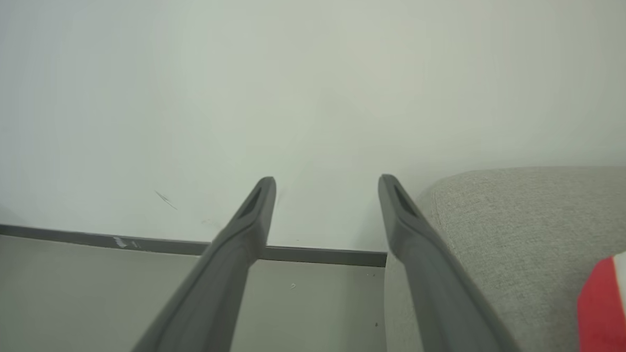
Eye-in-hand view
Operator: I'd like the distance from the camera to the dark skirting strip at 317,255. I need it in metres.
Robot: 0.567 m
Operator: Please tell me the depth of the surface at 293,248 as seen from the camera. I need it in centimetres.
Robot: 57.1 cm
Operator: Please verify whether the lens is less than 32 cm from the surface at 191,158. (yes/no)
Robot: no
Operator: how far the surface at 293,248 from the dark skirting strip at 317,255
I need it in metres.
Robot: 0.055 m
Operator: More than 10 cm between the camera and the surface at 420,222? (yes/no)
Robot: no
